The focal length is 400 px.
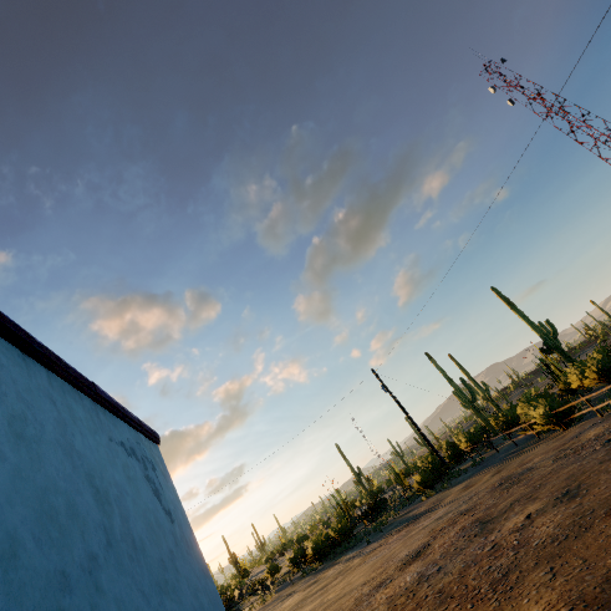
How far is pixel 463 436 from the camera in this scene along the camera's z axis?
118 feet

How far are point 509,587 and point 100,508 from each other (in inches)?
215

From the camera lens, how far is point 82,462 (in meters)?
4.06

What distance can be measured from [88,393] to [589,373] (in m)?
26.2

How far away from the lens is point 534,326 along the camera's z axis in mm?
31755

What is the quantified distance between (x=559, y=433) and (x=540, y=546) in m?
14.2

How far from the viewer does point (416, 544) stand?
490 inches

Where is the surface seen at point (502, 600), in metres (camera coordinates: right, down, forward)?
(2.52, 3.85, 5.40)

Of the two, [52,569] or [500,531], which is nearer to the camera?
[52,569]

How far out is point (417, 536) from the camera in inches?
533

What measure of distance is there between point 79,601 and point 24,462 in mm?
1122

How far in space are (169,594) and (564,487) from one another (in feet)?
26.5

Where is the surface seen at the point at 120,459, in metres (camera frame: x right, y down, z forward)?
(-2.59, 2.15, 5.27)

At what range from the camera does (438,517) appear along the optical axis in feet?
49.2

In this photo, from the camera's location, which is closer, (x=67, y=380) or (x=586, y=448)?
(x=67, y=380)

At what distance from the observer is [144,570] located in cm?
423

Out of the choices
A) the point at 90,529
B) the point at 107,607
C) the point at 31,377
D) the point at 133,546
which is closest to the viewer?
the point at 107,607

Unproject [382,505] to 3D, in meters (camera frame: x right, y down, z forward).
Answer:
(5.75, 15.55, 31.28)

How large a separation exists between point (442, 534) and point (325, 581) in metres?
8.98

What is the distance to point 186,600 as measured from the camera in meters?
5.03

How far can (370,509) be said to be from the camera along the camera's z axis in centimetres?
3071

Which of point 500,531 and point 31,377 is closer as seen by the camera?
point 31,377

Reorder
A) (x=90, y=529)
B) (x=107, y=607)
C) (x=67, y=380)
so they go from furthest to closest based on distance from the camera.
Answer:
1. (x=67, y=380)
2. (x=90, y=529)
3. (x=107, y=607)
